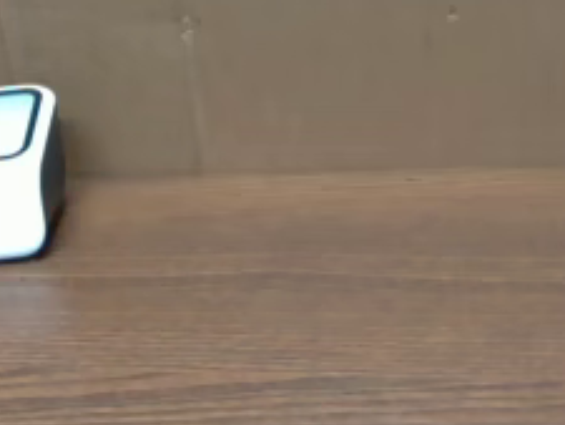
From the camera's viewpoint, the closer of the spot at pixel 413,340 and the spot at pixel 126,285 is the spot at pixel 413,340.
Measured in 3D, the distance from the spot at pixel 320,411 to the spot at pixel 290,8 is 31.3cm.
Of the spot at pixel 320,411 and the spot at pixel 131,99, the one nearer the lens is the spot at pixel 320,411.
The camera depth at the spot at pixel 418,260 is 50.3cm.
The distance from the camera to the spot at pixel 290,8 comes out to 58.7cm.
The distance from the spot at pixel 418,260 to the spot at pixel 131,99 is 26.8cm.
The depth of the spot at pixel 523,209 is 55.4cm.
